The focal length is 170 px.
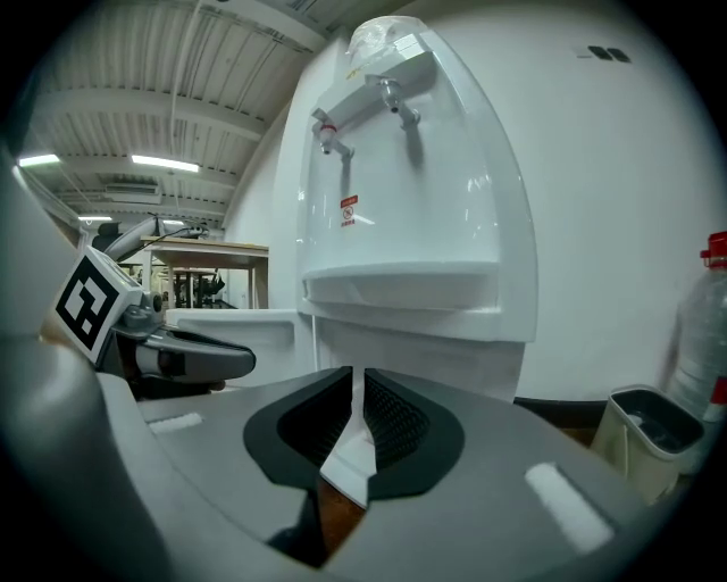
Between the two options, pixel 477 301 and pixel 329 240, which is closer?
pixel 477 301

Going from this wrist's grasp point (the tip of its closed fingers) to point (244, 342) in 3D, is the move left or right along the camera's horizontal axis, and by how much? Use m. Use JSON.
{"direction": "left", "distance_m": 0.219}

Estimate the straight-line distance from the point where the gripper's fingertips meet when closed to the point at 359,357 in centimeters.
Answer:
14.8

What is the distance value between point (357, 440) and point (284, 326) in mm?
313

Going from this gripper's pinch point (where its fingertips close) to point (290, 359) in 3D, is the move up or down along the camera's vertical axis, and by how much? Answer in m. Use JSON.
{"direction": "down", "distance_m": 0.096}

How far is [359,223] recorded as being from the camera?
223 millimetres

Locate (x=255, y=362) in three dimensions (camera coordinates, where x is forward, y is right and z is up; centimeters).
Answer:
(14.2, -10.3, -7.6)

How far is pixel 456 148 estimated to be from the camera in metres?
0.132

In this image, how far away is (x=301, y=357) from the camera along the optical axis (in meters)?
0.284

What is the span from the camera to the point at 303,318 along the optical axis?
0.282 m

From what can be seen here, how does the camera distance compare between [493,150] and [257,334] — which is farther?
[257,334]

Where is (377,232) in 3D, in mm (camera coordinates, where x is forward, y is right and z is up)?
(203, 20, 64)

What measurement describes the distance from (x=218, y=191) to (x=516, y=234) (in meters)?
5.804

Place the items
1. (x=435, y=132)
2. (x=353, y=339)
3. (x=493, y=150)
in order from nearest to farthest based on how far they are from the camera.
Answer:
(x=493, y=150) < (x=435, y=132) < (x=353, y=339)

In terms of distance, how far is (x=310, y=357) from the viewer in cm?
28.6

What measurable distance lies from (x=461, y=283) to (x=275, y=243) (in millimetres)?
905

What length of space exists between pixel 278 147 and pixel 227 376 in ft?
8.059

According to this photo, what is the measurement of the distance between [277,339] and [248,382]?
12.1cm

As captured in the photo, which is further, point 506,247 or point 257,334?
point 257,334

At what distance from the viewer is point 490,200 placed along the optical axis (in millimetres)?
110

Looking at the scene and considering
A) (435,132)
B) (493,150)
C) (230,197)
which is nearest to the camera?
(493,150)

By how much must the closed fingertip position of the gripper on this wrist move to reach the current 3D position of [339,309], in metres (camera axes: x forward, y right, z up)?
(0.093, -0.019, 0.023)

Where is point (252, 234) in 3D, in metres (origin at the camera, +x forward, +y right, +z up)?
(2.030, -1.463, 0.669)

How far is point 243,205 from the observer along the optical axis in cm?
259.4

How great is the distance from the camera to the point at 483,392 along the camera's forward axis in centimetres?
13.6

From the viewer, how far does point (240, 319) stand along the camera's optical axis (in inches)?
10.29

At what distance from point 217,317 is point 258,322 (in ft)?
0.258
